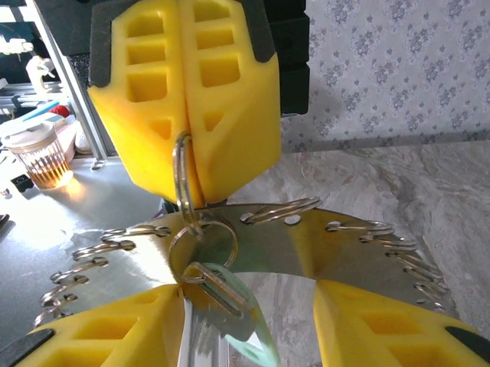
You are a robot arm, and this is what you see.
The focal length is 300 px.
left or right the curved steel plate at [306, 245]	right
